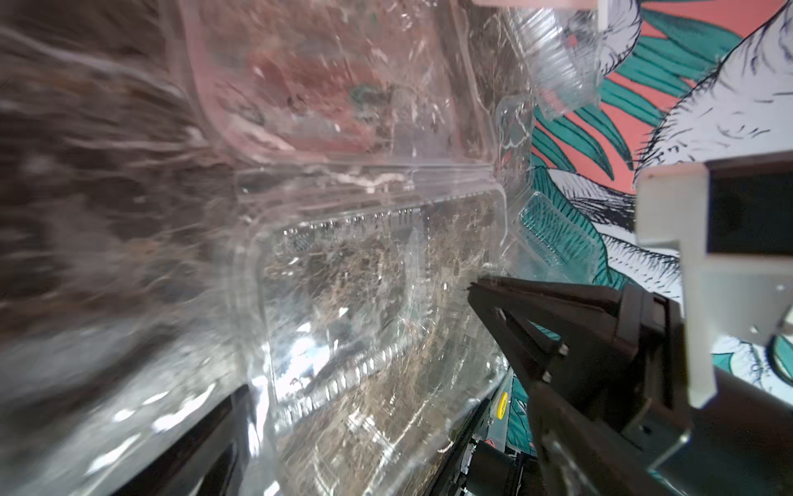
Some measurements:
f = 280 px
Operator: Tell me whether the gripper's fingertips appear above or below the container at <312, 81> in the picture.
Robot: Below.
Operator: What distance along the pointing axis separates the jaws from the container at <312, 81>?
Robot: 9.4 cm.
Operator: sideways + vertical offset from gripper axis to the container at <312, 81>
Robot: Left by 3.8 cm / up by 9.2 cm.
